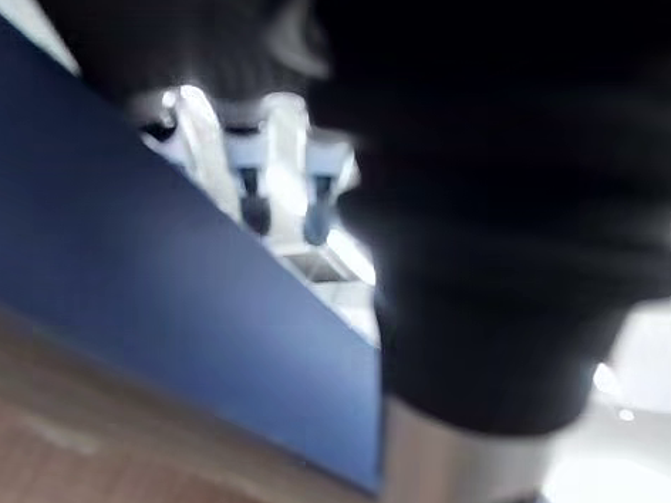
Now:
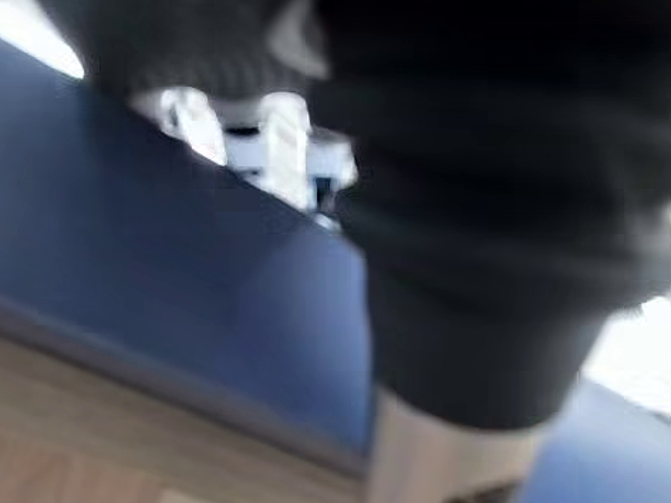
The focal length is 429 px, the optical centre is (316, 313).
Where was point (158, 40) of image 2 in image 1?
on the gripper
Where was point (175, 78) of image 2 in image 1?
on the gripper
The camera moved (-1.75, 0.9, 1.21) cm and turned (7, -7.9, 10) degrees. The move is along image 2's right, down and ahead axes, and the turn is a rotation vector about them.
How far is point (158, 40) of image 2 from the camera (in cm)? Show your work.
Same point in image 1: it moves with the camera, so can't triangulate
Estimated depth ≈ 6.0 cm
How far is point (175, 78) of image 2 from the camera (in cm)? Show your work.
Same point in image 1: it moves with the camera, so can't triangulate
Estimated depth ≈ 7.0 cm
